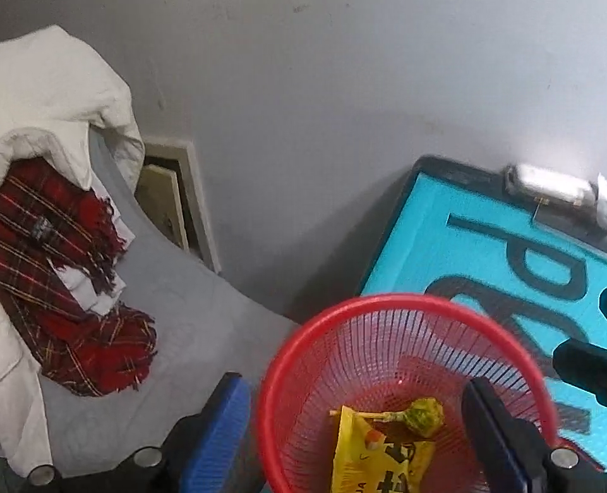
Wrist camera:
1. Give the pixel coordinates of the yellow packet.
(378, 475)
2. Is the surface at (530, 55) more in the foreground than the surface at (549, 155)? (Y/N)
Y
3. Could you estimate how far the red basket @ (291, 358) is from the camera? (in inches) Write numbers in words.
Nine inches
